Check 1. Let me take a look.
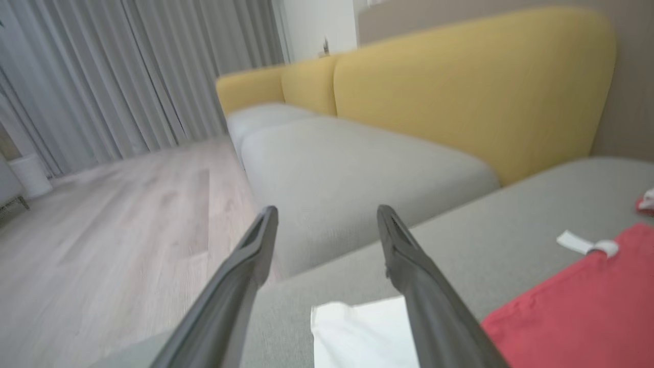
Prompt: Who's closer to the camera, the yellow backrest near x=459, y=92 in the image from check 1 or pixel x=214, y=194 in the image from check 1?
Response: The yellow backrest near x=459, y=92 in the image from check 1.

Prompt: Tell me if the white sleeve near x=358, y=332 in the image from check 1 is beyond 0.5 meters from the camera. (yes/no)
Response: No.

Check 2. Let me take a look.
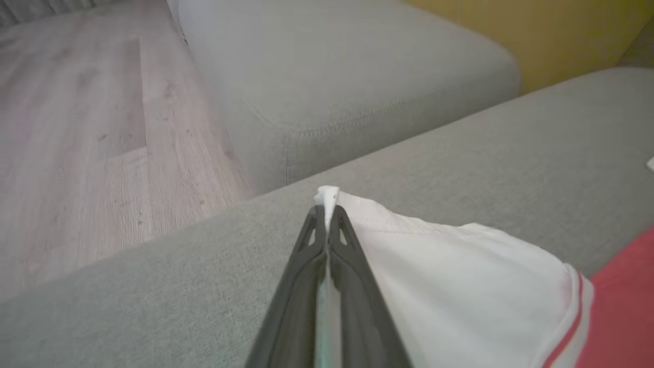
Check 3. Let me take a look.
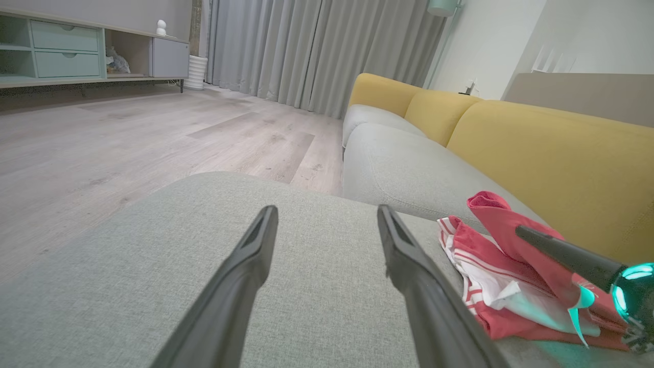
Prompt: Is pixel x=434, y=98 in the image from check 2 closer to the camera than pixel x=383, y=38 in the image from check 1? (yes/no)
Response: Yes.

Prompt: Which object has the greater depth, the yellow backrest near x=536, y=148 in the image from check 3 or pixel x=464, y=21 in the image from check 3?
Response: Pixel x=464, y=21 in the image from check 3.

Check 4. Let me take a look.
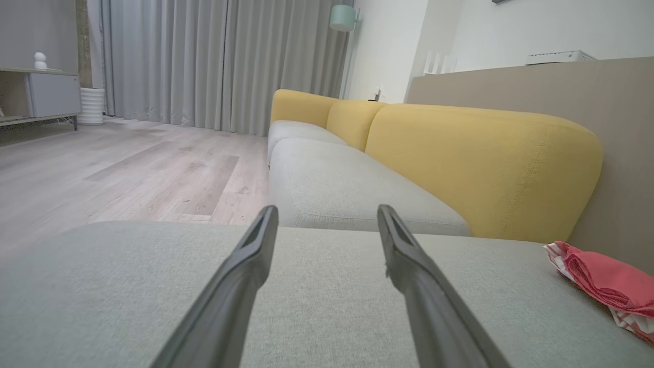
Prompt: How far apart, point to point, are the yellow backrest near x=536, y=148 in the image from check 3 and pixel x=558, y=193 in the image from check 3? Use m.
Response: Around 0.22 meters.

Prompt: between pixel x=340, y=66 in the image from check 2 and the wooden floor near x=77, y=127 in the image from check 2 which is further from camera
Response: The wooden floor near x=77, y=127 in the image from check 2.

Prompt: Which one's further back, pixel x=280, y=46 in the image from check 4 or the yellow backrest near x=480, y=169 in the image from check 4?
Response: Pixel x=280, y=46 in the image from check 4.

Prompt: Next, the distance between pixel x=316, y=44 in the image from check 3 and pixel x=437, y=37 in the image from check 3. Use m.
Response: Around 1.55 meters.

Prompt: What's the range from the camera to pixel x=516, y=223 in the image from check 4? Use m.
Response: Around 0.69 meters.

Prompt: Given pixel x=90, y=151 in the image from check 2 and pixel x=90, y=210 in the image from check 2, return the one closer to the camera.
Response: Pixel x=90, y=210 in the image from check 2.

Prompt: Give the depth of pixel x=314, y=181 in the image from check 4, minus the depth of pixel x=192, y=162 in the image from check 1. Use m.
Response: -1.54 meters.

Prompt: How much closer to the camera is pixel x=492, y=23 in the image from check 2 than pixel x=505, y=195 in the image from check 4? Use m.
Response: 0.15 meters.

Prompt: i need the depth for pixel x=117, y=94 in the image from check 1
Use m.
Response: Around 2.65 meters.

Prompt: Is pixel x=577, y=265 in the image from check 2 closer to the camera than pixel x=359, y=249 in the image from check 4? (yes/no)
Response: Yes.

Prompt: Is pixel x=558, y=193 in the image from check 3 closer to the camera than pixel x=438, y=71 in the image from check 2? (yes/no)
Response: No.

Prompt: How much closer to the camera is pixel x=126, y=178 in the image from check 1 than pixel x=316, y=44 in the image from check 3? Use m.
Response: 1.06 meters.

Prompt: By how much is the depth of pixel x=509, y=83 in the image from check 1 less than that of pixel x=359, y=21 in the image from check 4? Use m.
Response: 2.41 meters.

